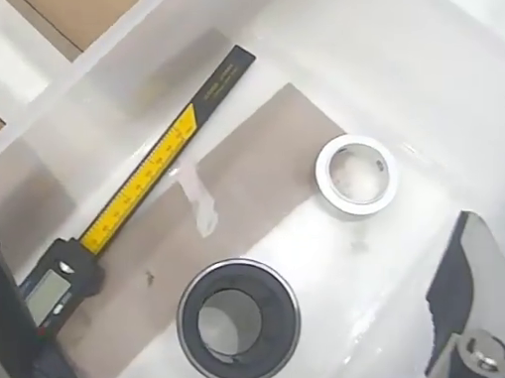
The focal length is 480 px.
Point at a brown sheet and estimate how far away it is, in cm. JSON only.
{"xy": [243, 159], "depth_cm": 29.1}
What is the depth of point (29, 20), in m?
0.318
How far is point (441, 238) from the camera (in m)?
0.278
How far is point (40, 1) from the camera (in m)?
0.325
